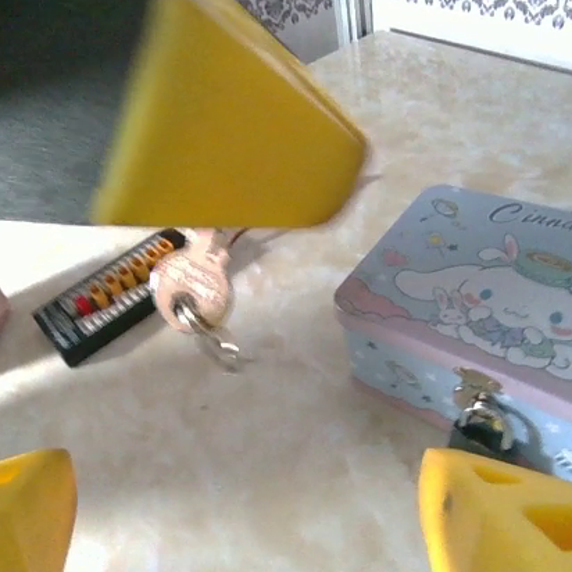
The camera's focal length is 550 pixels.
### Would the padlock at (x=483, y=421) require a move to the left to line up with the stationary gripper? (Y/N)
Y

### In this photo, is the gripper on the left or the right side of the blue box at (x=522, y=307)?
left

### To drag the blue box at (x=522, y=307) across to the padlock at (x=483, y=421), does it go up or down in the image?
down

